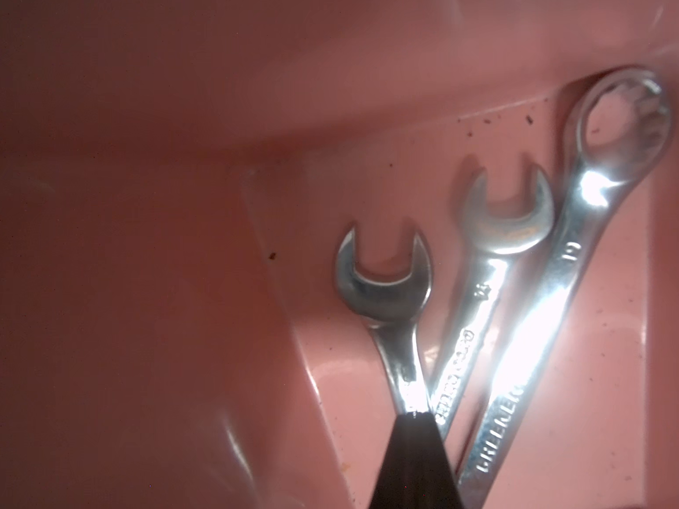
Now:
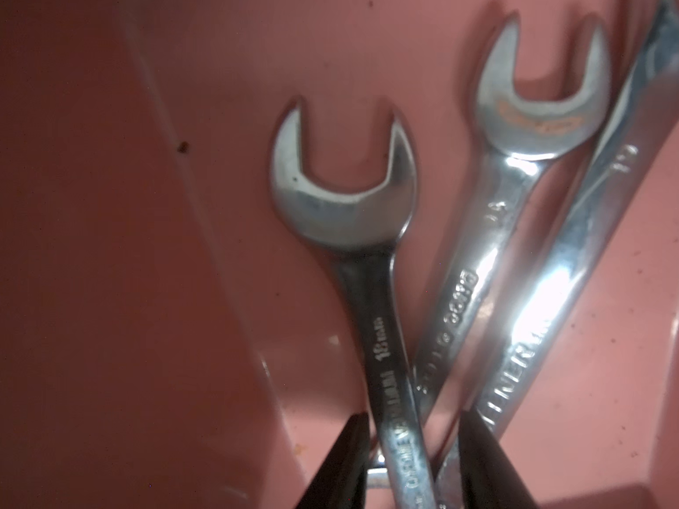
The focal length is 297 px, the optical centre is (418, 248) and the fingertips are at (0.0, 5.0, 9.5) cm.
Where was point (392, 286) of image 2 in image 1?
[415, 343]
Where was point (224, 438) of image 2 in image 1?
[287, 457]
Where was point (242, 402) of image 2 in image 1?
[306, 428]
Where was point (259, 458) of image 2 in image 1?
[313, 474]
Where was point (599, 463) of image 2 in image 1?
[597, 485]
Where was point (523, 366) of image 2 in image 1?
[515, 401]
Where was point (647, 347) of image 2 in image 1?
[622, 384]
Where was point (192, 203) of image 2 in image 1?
[277, 289]
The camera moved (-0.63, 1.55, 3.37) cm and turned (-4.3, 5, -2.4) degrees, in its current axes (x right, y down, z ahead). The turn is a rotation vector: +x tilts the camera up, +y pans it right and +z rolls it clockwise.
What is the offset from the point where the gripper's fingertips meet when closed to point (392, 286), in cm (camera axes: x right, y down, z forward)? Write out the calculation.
In image 1: (415, 343)
Lens distortion: small, but non-square pixels can throw off triangulation
Estimated depth ≈ 8.0 cm
Right of the camera = (x - centre x) · depth / focal length = (392 - 418) · 8.0 / 297 = -0.7 cm
Down from the camera = (y - centre y) · depth / focal length = (286 - 248) · 8.0 / 297 = 1.0 cm
From the fingertips = (right, down, depth) - fingertips = (-0.7, 1.0, 8.0) - (0.0, 5.0, 9.5) = (-0.7, -4.0, -1.5) cm
Would the fingertips close on that exact spot? no
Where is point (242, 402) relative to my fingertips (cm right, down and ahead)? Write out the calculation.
In image 1: (306, 428)
Lens distortion: small
Without the rotation = (306, 428) rotated by (4.3, -5, 2.4) degrees = (274, 400)
Shift in x = 274 - 242 = 32 px
Pixels from centre = 274 - 418 = -144 px
Depth = (focal length · move right - pixels from centre · move ahead) / shift = (297 · (-0.63) - (-144) · 3.37) / 32 = (-187.11 - (-485.28)) / 32 = 298.17 / 32 = 9.3 cm
Right of the camera ≈ -5.5 cm
Down from the camera ≈ 4.5 cm
From the fingertips = (right, down, depth) - fingertips = (-5.5, 4.5, 9.3) - (0.0, 5.0, 9.5) = (-5.5, -0.5, -0.2) cm
Would the fingertips close on that exact spot? no
